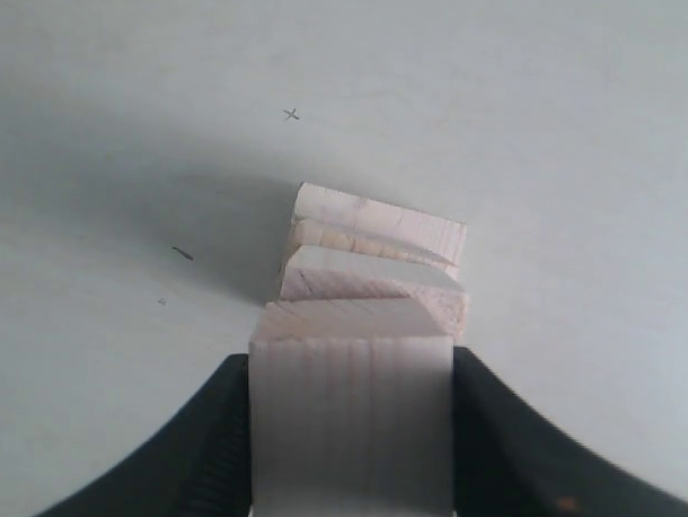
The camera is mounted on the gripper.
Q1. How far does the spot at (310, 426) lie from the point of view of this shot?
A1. About 87 mm.

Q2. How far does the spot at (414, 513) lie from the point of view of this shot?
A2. About 64 mm.

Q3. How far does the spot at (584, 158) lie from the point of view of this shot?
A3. About 325 mm.

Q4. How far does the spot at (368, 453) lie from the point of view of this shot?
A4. About 106 mm.

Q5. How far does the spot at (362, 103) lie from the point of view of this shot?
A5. About 326 mm.

